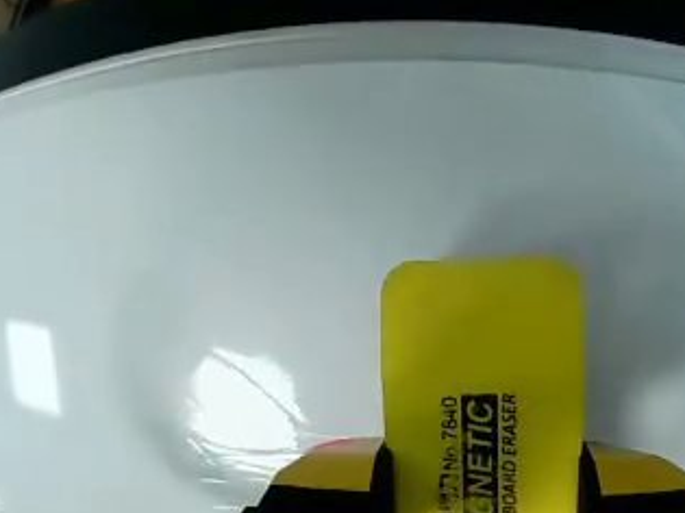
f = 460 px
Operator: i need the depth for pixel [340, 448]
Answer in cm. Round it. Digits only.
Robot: 10
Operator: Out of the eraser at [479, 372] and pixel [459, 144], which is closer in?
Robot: eraser at [479, 372]
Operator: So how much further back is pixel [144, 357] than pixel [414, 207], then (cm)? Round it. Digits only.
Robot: 3
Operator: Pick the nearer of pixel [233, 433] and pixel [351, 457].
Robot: pixel [351, 457]
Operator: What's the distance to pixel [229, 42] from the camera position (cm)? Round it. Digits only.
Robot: 17
